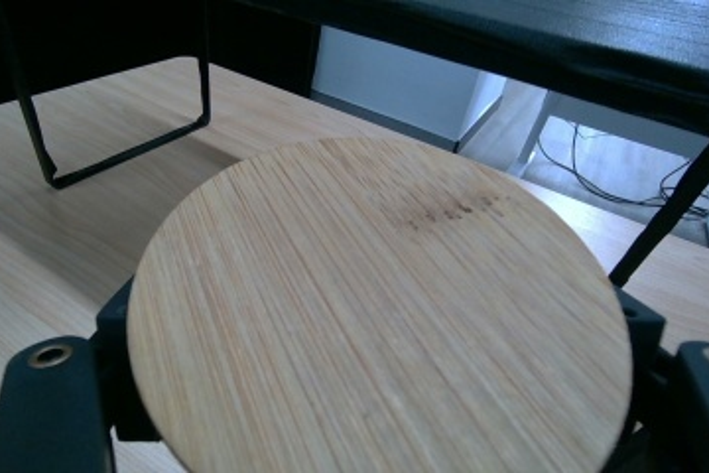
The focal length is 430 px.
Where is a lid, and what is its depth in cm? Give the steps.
Pixel: (383, 296)
Edges: (128, 305), (617, 305)
Span in pixels = 617 − 128 = 489 px
Actual span ≈ 7.9 cm
Depth = focal length × actual span ÷ span in pixels = 430 × 7.9 ÷ 489 = 6.9 cm
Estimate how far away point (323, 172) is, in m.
0.090
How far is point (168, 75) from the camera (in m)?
0.630
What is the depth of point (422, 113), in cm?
184.1
